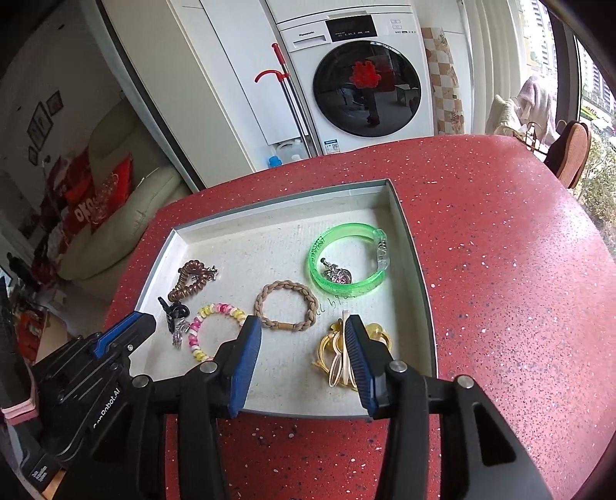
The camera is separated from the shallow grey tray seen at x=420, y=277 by 5.9 inches.
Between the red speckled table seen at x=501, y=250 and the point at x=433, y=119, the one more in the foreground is the red speckled table seen at x=501, y=250.
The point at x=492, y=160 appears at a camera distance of 9.5 inches.
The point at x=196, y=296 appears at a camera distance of 9.8 inches.
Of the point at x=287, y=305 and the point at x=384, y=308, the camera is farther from the point at x=287, y=305.
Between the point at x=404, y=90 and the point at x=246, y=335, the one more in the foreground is the point at x=246, y=335.
